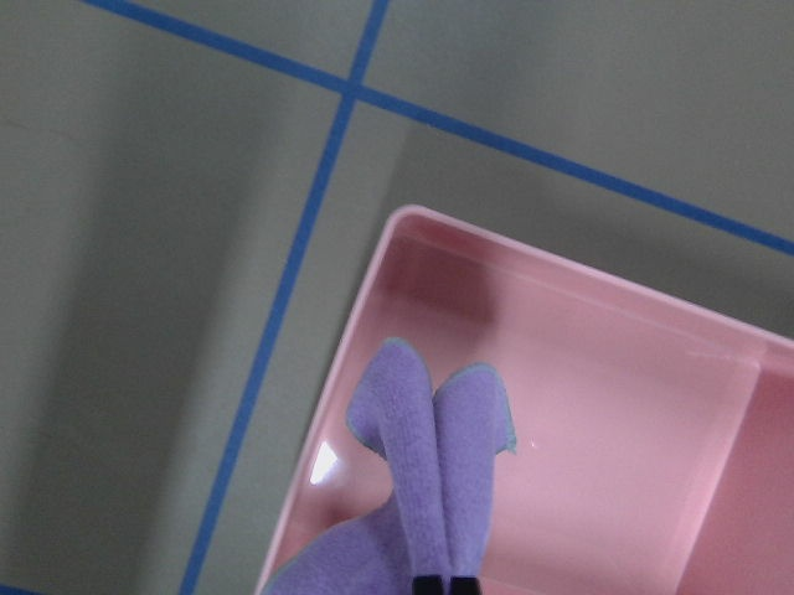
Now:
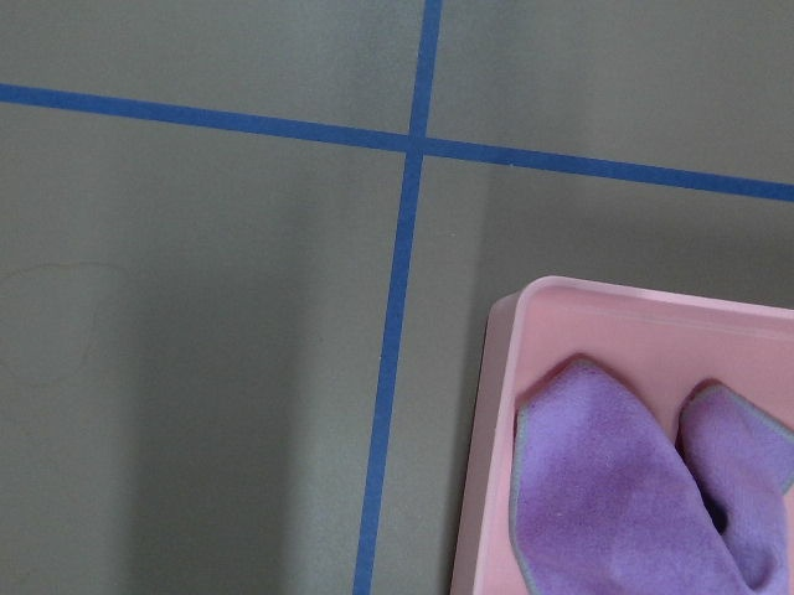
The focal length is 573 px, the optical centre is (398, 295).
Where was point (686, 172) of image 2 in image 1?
[566, 163]
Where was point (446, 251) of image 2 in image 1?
[358, 184]
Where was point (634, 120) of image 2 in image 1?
[534, 111]
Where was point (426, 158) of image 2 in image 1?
[358, 102]
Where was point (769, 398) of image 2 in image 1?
[591, 357]
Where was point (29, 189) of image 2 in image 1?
[7, 51]
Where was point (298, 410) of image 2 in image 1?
[208, 290]
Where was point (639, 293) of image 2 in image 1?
[479, 235]
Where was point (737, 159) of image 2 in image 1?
[609, 161]
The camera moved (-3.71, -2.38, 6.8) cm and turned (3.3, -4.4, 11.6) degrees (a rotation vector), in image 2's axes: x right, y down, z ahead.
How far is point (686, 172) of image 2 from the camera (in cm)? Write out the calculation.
Same point in image 1: (566, 163)
Lens distortion: small
Corrected for the turn = (566, 163) rotated by (-3.3, 4.4, -11.6) degrees = (585, 159)
Shift in x = 585 − 686 = -101 px
Pixels from centre = 585 − 398 = 187 px
Depth = (focal length × move right − pixels from centre × move ahead) / shift = (573 × (-3.71) − 187 × 6.8) / (-101) = (-2125.83 − 1271.6) / (-101) = -3397.43 / (-101) = 33.6 cm
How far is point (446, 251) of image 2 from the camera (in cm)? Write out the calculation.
Same point in image 1: (358, 184)
Lens distortion: small
Corrected for the turn = (358, 184) rotated by (-3.3, 4.4, -11.6) degrees = (384, 224)
Shift in x = 384 − 446 = -62 px
Pixels from centre = 384 − 398 = -14 px
Depth = (focal length × move right − pixels from centre × move ahead) / shift = (573 × (-3.71) − (-14) × 6.8) / (-62) = (-2125.83 − (-95.2)) / (-62) = -2030.63 / (-62) = 32.8 cm
